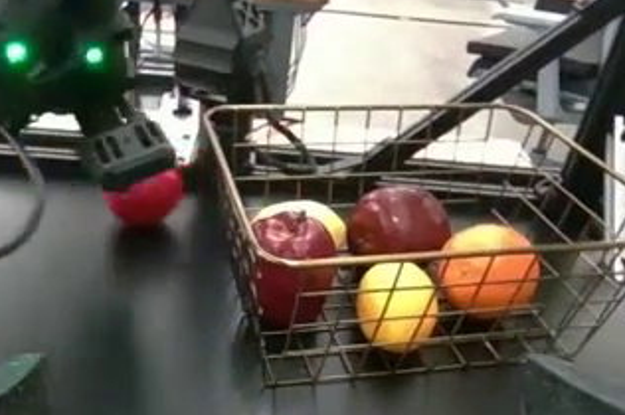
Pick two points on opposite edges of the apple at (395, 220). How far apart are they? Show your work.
Actual size ≈ 7.7 cm
Edges: (349, 220), (447, 220)
Size in pixels = 447 - 349 = 98 px
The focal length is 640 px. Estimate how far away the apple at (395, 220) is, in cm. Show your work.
Distance = focal length × actual size / size in pixels = 640 × 7.7 / 98 = 50.3 cm
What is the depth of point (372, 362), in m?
0.456
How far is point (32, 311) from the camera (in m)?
0.482
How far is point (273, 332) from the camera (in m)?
0.469
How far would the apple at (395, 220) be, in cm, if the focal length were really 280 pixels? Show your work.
Distance = focal length × actual size / size in pixels = 280 × 7.7 / 98 = 22.0 cm
